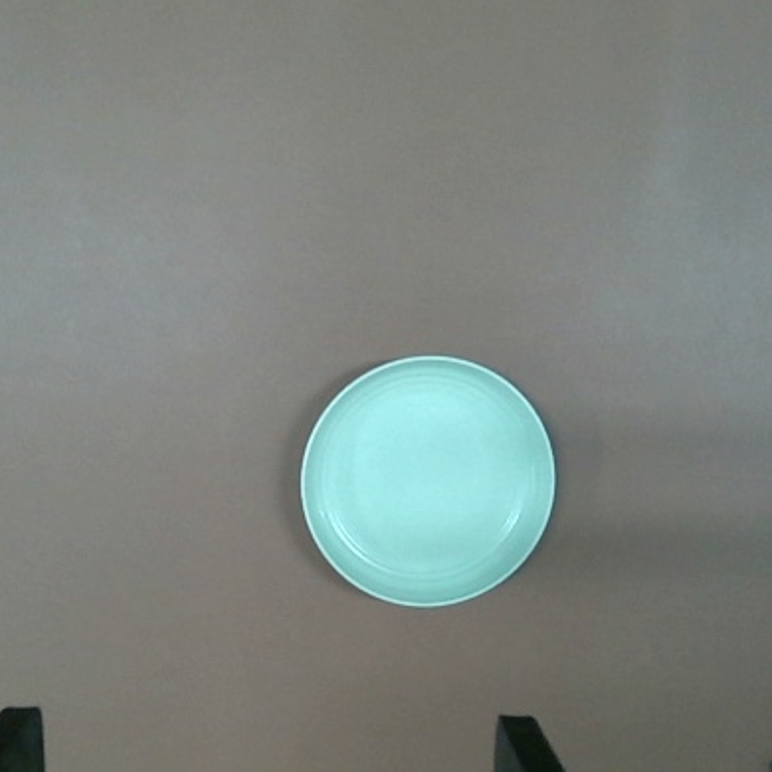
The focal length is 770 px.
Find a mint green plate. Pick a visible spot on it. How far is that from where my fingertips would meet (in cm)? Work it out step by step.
Where the fingertips would meet: pixel (270, 753), depth ~ 16.4 cm
Mint green plate: pixel (428, 460), depth ~ 61.8 cm
Ahead = object depth - fingertip depth = 61.8 - 16.4 = 45.4 cm
Right of the fingertips ~ 9.8 cm
Down from the fingertips ~ -6.5 cm
Straight-line distance = sqrt(ahead**2 + right**2 + down**2) = sqrt(45.4**2 + 9.8**2 + (-6.5)**2) = 46.9 cm
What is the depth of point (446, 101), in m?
0.582
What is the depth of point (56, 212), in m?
0.593
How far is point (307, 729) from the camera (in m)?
0.657
